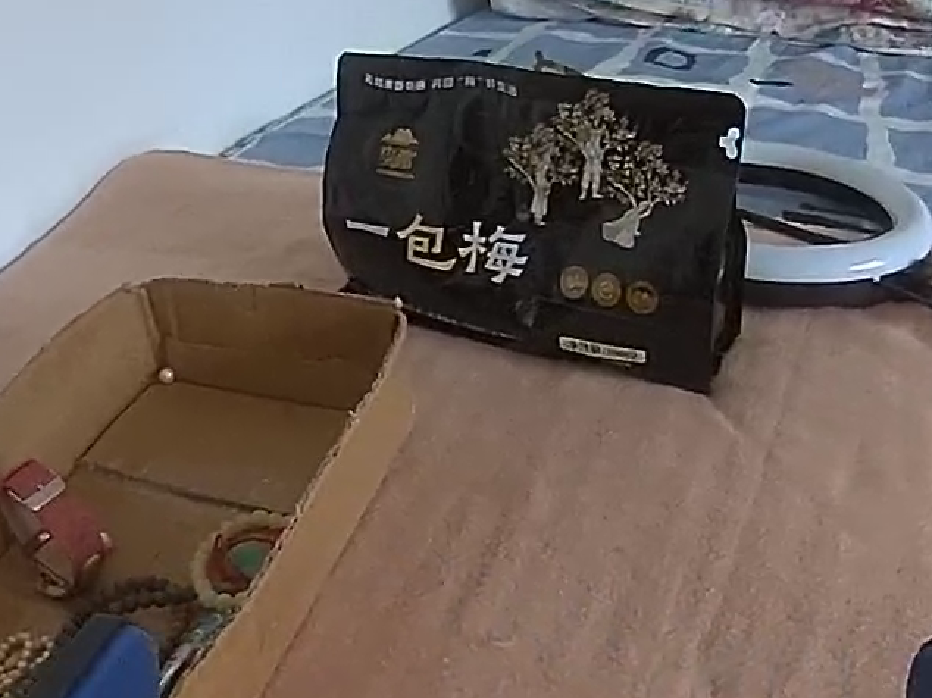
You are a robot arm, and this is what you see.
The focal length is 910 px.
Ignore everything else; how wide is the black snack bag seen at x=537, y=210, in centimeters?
14.6 cm.
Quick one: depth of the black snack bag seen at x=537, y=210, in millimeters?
464 mm.
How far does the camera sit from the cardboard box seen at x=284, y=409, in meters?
0.447 m.
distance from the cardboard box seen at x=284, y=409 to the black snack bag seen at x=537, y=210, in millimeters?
164 mm.
